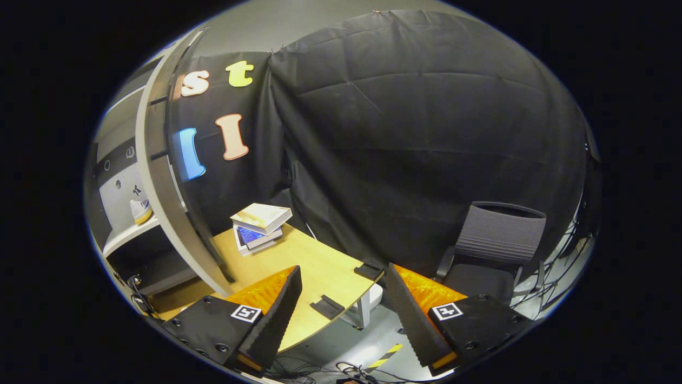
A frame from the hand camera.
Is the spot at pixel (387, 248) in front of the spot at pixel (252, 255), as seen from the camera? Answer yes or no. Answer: no
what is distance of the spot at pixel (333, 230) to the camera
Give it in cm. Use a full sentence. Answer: The distance from the camera to the spot at pixel (333, 230) is 99.3 centimetres.
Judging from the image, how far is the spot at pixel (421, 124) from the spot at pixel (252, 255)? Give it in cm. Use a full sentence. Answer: The distance separating the spot at pixel (421, 124) and the spot at pixel (252, 255) is roughly 85.8 centimetres.
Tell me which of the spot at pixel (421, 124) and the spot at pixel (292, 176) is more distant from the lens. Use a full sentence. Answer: Of the spot at pixel (421, 124) and the spot at pixel (292, 176), the one with the larger depth is the spot at pixel (292, 176).
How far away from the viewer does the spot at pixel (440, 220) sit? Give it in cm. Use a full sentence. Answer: The depth of the spot at pixel (440, 220) is 62.9 centimetres.
